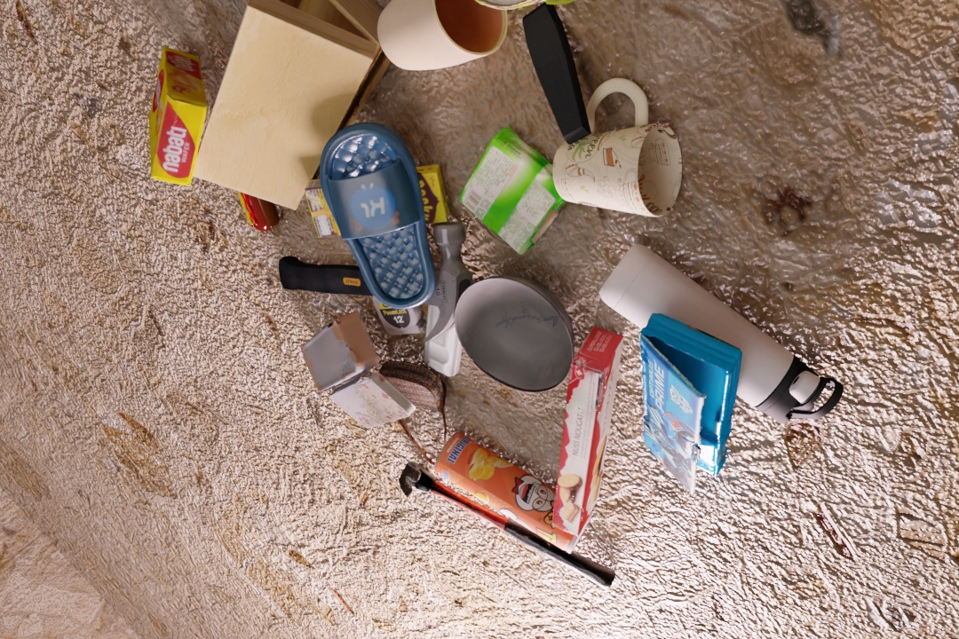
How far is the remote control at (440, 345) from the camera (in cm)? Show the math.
Edge pixels: (439, 310), (434, 370)
Actual size parallel to the image plane: about 7.5 cm
Size in pixels = sqrt((439 - 434)^2 + (370 - 310)^2) = 60 px
Focal length: about 810 px
Distance from the camera = focal length * actual size / size in pixels = 810 * 7.5 / 60 = 101.2 cm
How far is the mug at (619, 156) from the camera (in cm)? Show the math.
Edge pixels: (617, 77), (617, 212)
Actual size parallel to the image plane: about 12.2 cm
Size in pixels = 212 - 77 = 135 px
Distance from the camera = focal length * actual size / size in pixels = 810 * 12.2 / 135 = 73.2 cm
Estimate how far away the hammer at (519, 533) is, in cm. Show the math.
Edge pixels: (400, 474), (609, 586)
Actual size parallel to the image plane: about 32.5 cm
Size in pixels = sqrt((609 - 400)^2 + (586 - 474)^2) = 237 px
Distance from the camera = focal length * actual size / size in pixels = 810 * 32.5 / 237 = 111.1 cm
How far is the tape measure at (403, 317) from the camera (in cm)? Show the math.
Edge pixels: (373, 306), (425, 314)
Actual size parallel to the image plane: about 6.7 cm
Size in pixels = sqrt((425 - 373)^2 + (314 - 306)^2) = 53 px
Distance from the camera = focal length * actual size / size in pixels = 810 * 6.7 / 53 = 102.4 cm
